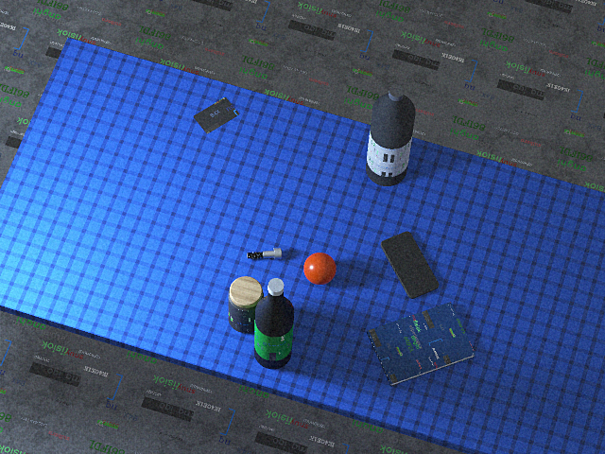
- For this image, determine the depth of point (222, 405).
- Looks like 5.21 m.
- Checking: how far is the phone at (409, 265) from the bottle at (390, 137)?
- Estimated: 0.28 m.
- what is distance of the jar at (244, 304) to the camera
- Somewhere near 4.33 m.
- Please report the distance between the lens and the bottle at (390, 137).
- The camera is 4.44 m from the bottle at (390, 137).
